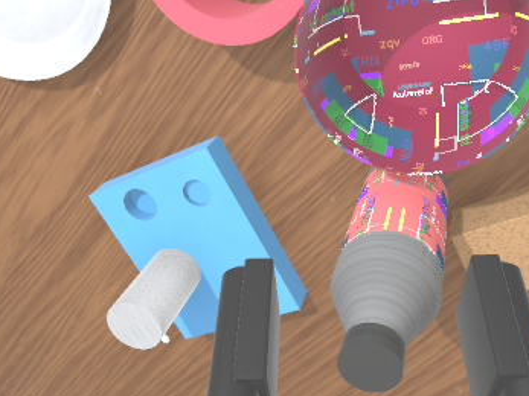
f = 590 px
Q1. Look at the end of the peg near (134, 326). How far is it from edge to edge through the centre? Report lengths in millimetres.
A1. 41

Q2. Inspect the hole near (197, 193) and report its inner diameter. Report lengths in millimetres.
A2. 22

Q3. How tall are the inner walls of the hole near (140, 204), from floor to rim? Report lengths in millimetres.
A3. 11

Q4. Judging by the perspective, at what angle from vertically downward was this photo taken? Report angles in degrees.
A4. 34

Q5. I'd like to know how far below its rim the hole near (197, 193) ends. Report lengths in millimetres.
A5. 5

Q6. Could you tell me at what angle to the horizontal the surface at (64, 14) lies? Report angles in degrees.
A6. 0

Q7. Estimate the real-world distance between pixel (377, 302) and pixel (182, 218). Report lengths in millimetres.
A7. 210

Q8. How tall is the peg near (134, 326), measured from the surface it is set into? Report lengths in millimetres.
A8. 68

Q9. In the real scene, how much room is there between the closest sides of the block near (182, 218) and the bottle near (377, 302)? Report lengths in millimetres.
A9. 81

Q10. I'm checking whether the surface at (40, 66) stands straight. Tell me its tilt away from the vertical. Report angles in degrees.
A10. 59

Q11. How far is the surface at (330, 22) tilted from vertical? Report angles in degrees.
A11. 17

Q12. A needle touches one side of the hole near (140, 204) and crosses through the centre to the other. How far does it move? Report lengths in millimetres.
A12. 27

